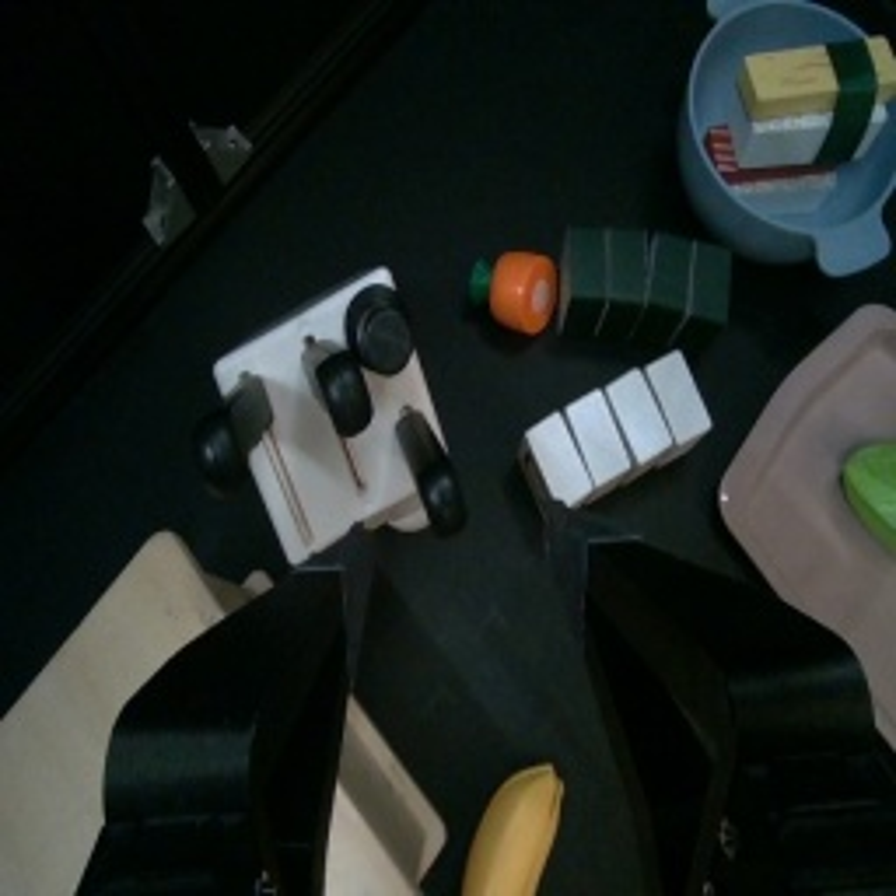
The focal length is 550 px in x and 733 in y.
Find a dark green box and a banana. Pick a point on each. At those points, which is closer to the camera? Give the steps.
Dark green box: at (645, 278), depth ≈ 30.3 cm
Banana: at (519, 834), depth ≈ 25.1 cm
Depths: 25.1 < 30.3
Closer: banana
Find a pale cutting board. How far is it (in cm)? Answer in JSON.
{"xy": [85, 715], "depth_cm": 18.9}
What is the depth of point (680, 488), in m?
0.309
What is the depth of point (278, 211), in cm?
35.8
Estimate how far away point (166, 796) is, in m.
0.068
